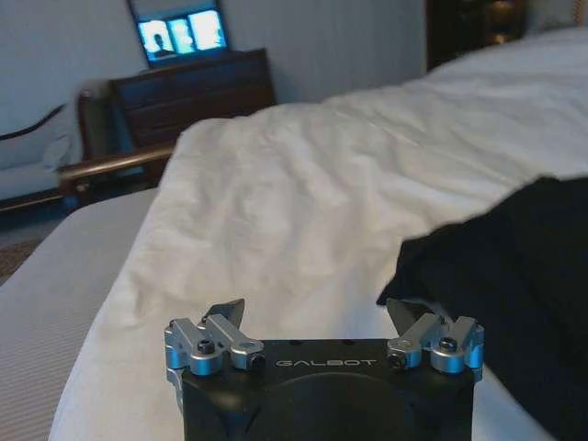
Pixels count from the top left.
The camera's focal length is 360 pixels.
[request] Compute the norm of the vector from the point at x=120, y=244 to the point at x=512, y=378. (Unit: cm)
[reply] It comes to 94 cm.
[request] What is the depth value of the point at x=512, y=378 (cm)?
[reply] About 20 cm from the camera.
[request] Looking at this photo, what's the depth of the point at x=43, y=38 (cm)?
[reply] 271 cm from the camera.
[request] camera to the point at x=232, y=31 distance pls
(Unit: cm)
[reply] 297 cm, roughly.
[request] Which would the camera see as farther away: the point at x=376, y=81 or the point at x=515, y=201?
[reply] The point at x=376, y=81 is the farther one.
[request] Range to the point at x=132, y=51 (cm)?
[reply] That's 287 cm.
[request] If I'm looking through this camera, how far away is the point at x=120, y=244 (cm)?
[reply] 94 cm from the camera.
